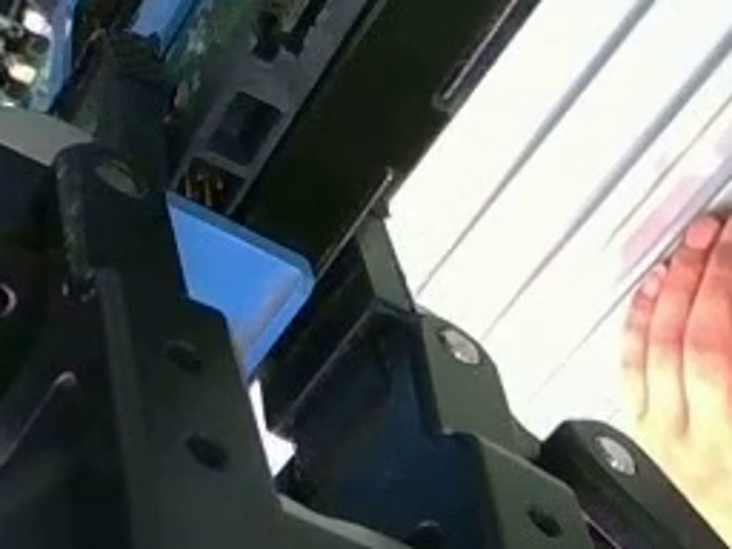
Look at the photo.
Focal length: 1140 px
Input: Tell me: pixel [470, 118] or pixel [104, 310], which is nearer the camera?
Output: Pixel [104, 310].
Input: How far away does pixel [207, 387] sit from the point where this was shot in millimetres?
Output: 87 mm.
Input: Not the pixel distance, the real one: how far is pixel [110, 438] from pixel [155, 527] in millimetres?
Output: 9 mm.
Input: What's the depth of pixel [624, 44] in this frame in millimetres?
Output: 477 mm.
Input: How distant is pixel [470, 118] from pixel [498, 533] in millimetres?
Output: 400 mm.
